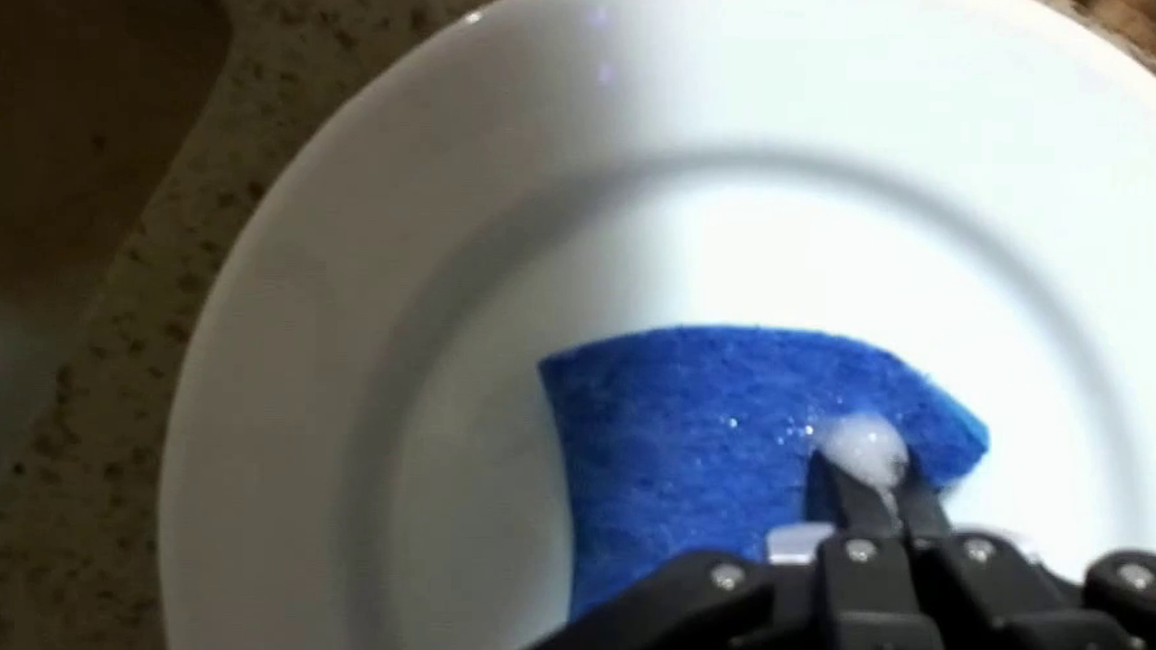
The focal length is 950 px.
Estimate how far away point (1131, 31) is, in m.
1.010
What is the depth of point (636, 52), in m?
0.168
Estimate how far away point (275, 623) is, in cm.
17.8
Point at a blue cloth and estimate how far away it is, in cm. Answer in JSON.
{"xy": [680, 455], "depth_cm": 17.3}
